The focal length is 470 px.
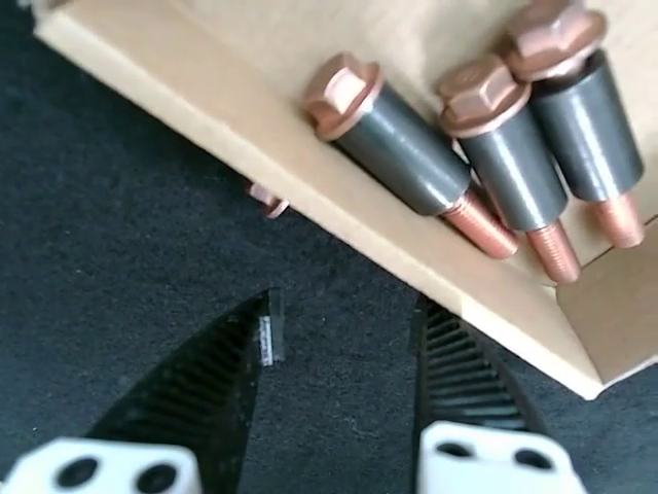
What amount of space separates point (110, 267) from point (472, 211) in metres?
0.118

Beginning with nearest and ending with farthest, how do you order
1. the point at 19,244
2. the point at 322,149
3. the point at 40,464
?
the point at 40,464 < the point at 322,149 < the point at 19,244

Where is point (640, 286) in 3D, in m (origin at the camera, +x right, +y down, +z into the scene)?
(0.093, 0.014, 0.136)

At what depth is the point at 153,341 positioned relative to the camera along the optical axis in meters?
0.175

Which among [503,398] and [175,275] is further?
[175,275]

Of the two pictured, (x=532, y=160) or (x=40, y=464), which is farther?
(x=532, y=160)

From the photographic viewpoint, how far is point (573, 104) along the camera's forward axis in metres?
0.107

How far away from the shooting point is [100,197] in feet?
0.475

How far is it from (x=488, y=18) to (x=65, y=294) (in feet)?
0.521

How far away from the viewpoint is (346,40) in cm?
11.6

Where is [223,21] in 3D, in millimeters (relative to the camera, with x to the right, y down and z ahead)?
(-23, -53, 115)

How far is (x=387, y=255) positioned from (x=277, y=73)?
5.6cm

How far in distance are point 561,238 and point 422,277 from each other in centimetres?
5.4

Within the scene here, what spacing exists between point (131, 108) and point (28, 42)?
0.029 m

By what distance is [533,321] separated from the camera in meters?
0.129

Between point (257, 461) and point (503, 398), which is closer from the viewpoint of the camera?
point (503, 398)

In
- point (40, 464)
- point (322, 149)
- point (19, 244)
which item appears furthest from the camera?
point (19, 244)

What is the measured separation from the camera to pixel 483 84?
0.353ft

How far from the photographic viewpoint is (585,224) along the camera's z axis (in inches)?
5.70

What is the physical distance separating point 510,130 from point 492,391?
0.062 meters

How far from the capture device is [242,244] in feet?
0.494

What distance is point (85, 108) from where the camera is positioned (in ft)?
0.428

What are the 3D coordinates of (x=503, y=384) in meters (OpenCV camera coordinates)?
(0.035, 0.027, 0.089)
